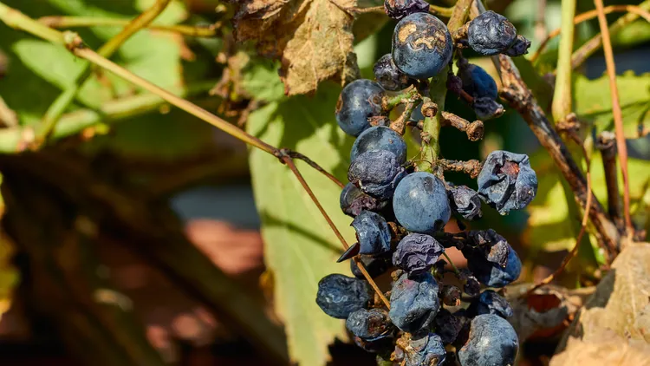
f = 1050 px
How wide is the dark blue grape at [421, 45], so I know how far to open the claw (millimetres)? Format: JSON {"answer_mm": 15}
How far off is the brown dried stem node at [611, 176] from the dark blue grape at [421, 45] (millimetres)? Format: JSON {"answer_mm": 93}
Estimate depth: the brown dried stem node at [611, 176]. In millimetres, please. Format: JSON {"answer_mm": 305}
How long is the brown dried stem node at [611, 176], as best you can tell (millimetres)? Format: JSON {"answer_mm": 29}
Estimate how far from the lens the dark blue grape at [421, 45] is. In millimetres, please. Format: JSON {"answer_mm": 241}
